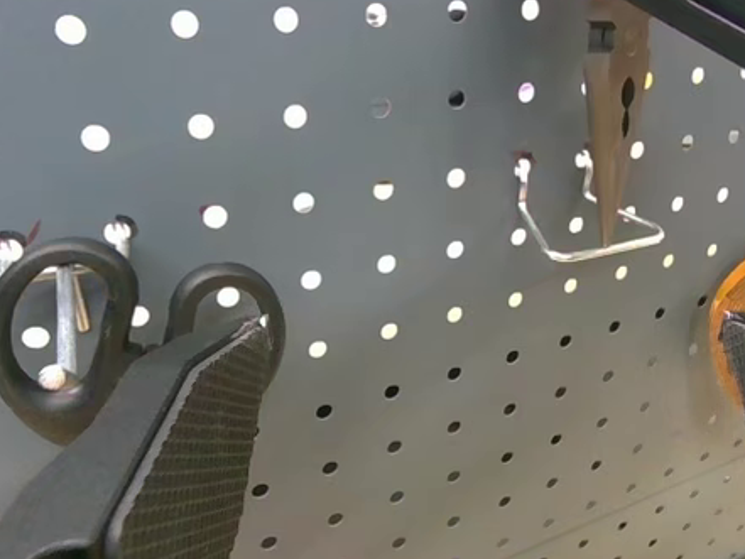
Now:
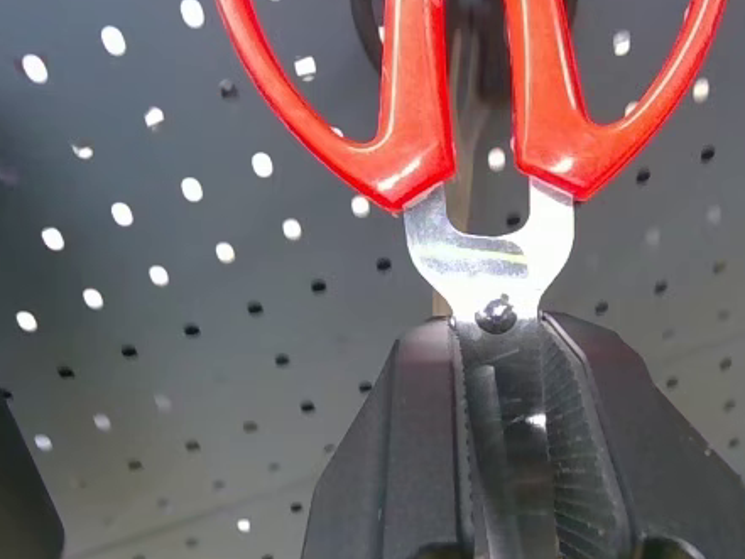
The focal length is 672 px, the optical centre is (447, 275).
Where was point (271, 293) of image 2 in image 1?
out of view
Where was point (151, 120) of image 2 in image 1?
out of view
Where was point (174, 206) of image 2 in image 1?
out of view
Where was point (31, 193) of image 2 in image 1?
out of view
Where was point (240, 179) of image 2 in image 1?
out of view
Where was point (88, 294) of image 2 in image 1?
out of view
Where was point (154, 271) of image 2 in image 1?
out of view
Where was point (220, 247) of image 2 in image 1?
out of view
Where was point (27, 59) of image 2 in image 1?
out of view
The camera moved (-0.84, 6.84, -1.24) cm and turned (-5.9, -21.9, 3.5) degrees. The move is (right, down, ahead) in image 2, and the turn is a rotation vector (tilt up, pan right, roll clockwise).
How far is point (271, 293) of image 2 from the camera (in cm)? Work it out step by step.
Match in image 1: out of view, so can't triangulate
Depth ~ 23.2 cm
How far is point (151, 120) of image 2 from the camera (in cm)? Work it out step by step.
Match in image 1: out of view, so can't triangulate
Depth ~ 19.7 cm
